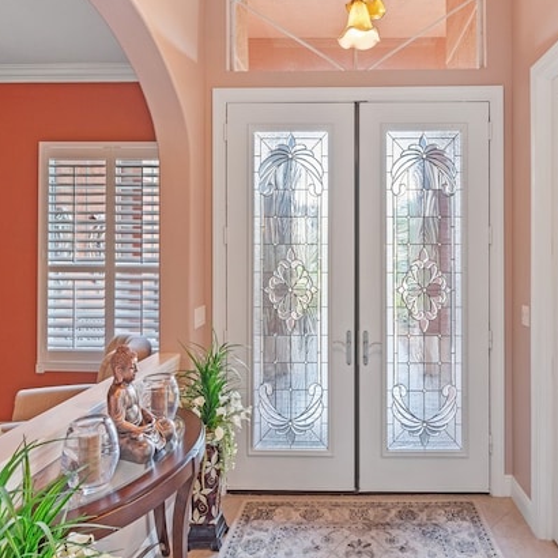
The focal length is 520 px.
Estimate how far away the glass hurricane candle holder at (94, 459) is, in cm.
149.7
